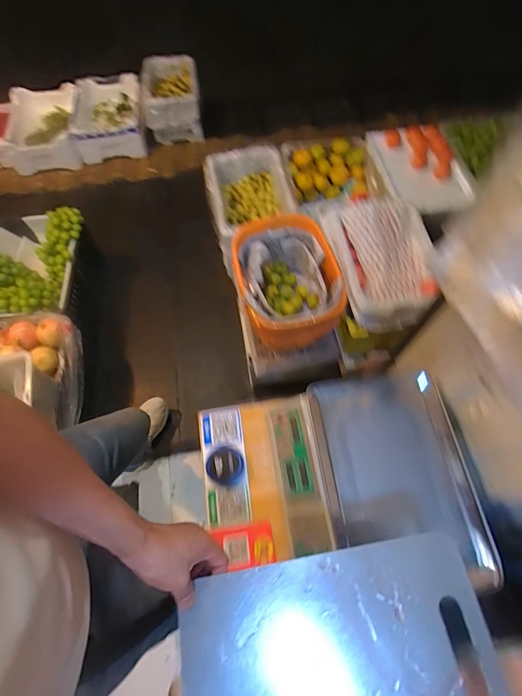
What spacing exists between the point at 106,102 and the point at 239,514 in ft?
8.580

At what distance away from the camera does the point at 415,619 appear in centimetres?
39.1

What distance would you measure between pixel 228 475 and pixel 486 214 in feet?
1.983

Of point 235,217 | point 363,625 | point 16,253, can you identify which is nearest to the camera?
point 363,625

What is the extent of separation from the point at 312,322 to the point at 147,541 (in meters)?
0.673

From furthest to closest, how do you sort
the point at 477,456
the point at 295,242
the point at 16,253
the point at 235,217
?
the point at 16,253 → the point at 235,217 → the point at 295,242 → the point at 477,456

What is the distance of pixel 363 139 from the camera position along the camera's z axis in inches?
54.74

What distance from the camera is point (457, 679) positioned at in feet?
1.220

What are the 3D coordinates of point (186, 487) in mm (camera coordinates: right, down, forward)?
(-280, 530, 1326)

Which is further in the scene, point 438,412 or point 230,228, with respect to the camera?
point 230,228

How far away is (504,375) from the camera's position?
0.359m

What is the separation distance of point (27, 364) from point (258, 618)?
91.6cm

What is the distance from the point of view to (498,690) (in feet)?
1.194

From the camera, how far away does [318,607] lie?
1.325 feet

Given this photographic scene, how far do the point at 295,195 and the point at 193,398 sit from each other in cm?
89.6

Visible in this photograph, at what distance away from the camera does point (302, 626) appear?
1.306 ft

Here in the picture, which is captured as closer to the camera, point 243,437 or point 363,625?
point 363,625

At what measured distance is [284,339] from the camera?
1013 mm

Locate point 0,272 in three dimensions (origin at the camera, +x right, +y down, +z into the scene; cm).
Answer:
(-96.0, -27.8, 129.3)

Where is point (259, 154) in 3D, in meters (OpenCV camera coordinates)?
(-0.006, -0.754, 1.364)

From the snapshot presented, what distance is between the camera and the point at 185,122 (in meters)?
2.005

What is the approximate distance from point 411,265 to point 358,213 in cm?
22.5

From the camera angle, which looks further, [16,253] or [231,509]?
[16,253]
